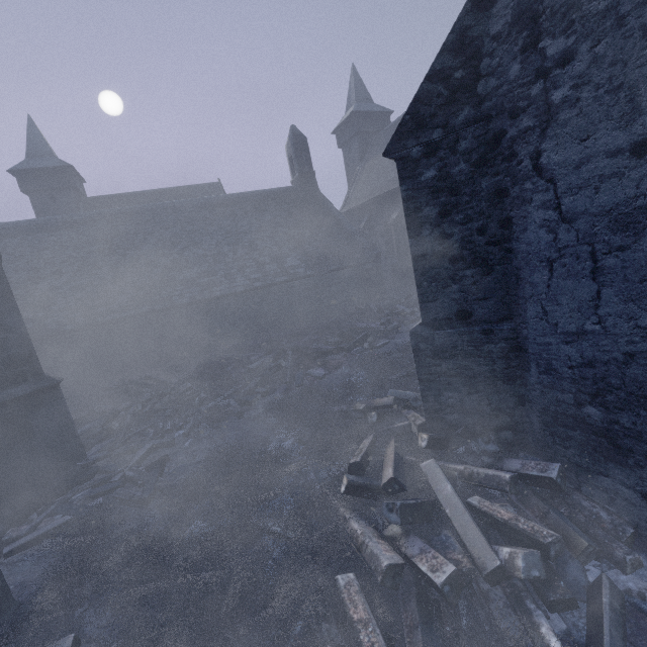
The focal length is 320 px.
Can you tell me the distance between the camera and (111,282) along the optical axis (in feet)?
52.6

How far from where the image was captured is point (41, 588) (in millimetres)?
4047

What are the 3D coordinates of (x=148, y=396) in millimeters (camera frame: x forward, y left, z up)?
(9945, 5392, -2253)

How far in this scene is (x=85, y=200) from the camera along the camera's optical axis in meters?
29.3

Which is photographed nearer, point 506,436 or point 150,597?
point 150,597

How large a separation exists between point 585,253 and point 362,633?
13.5ft

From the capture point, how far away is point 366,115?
2931 centimetres

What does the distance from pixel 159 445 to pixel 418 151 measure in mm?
8049

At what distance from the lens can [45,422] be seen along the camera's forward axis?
631 centimetres

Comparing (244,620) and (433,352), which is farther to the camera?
(433,352)

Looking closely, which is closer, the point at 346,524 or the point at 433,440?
the point at 346,524

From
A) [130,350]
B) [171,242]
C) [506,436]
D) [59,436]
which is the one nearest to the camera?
[506,436]

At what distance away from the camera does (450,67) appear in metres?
3.77

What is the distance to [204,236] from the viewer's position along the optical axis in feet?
62.5

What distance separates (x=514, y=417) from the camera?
4.52 m

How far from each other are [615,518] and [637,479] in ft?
1.99

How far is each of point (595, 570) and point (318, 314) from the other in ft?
52.7

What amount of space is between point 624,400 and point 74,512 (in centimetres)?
821

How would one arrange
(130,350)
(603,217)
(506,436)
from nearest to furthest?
(603,217) → (506,436) → (130,350)

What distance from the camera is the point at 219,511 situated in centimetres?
503

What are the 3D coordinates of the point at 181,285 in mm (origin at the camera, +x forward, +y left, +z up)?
(16453, 7224, 1928)

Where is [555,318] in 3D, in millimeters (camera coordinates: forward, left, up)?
(3711, -2661, 52)

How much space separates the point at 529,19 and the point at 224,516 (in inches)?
269
